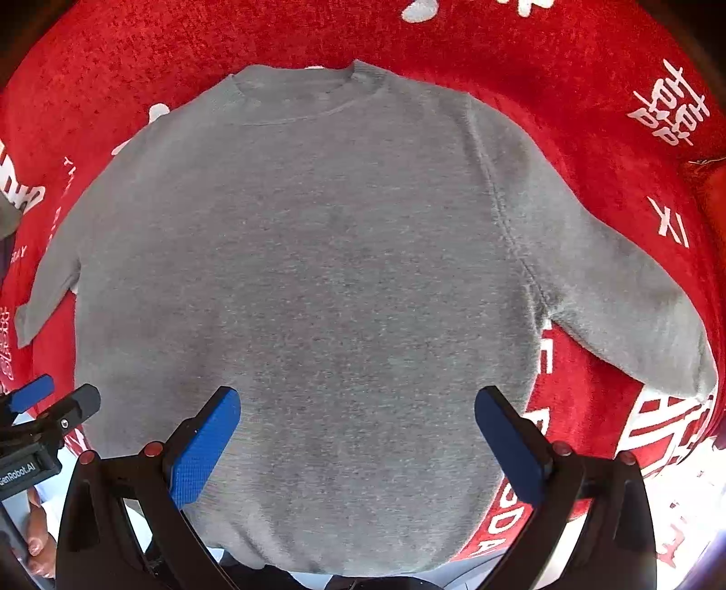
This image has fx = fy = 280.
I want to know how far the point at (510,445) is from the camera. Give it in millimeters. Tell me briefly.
From the lens, the point at (510,445) is about 72mm away.
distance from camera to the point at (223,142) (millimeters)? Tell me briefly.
Along the camera's viewing axis, the point at (223,142) is 224mm out.
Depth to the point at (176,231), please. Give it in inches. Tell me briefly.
The distance between the lens and the point at (176,231) is 8.0in.
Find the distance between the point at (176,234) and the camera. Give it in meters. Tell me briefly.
The distance from the camera to the point at (176,234) is 0.203m.
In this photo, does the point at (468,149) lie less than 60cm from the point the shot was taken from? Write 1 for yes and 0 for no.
1
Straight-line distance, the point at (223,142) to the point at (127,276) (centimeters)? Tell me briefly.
Between the point at (223,142) and the point at (127,276), the distance is 16.2cm.
